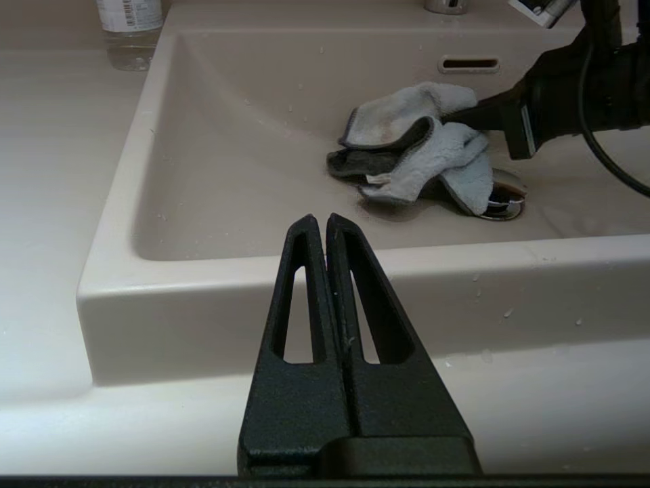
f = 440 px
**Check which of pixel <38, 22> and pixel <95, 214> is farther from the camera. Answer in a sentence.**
Pixel <38, 22>, it's more distant.

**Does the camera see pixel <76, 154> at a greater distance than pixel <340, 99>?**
Nope

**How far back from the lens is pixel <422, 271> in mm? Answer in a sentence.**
The depth is 173 mm.

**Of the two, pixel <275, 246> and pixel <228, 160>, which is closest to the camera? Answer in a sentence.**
Pretty sure it's pixel <275, 246>.

